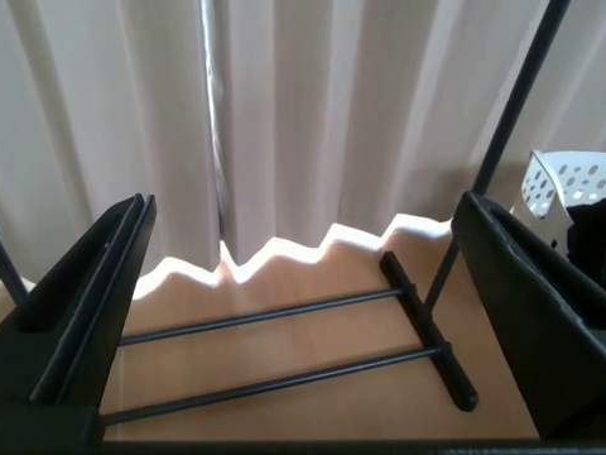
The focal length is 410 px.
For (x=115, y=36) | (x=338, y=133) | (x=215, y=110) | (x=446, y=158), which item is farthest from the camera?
(x=446, y=158)

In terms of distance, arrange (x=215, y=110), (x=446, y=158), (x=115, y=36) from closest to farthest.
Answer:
(x=115, y=36)
(x=215, y=110)
(x=446, y=158)

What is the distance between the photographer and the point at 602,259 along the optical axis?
67.3 centimetres

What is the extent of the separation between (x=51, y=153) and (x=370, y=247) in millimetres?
803

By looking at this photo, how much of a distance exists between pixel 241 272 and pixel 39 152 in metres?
0.529

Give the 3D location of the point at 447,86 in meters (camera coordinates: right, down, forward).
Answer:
(0.298, -0.294, 0.883)

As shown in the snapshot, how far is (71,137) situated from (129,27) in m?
0.213

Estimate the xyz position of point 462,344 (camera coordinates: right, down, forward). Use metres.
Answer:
(0.354, 0.261, 0.950)

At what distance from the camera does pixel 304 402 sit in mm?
829

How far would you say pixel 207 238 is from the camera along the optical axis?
0.958 m

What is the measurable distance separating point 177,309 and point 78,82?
1.772ft

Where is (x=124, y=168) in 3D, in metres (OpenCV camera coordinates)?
(-0.360, -0.119, 0.807)

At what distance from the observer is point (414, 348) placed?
3.076ft

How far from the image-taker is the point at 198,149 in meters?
0.799

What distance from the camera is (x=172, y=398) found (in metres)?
0.812

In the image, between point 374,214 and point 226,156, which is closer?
point 226,156

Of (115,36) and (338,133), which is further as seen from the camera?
(338,133)

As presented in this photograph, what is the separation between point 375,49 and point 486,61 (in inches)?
9.58

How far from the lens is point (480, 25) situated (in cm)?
82.1

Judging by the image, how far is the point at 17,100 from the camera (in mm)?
666

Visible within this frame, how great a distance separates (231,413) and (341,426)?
0.701ft

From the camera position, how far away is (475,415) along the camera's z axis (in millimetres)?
833
